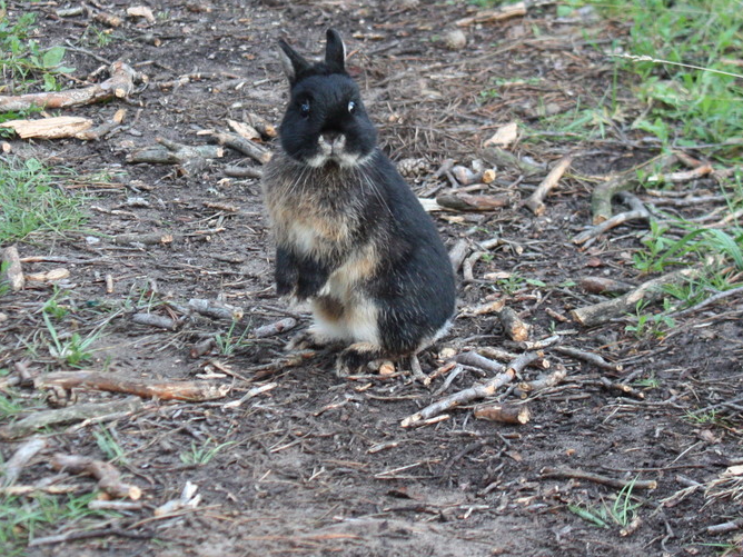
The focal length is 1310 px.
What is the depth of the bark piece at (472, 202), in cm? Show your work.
Edges: (436, 202), (509, 202)
True size ≈ 31.7 cm
Size in pixels = 509 - 436 = 73 px
Distance from the camera = focal length * true size / size in pixels = 1310 * 31.7 / 73 = 568.9 cm
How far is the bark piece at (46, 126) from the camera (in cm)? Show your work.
Edges: (0, 126), (92, 126)
True size ≈ 39.5 cm
Size in pixels = 92 - 0 = 92 px
Distance from the camera = focal length * true size / size in pixels = 1310 * 39.5 / 92 = 562.4 cm
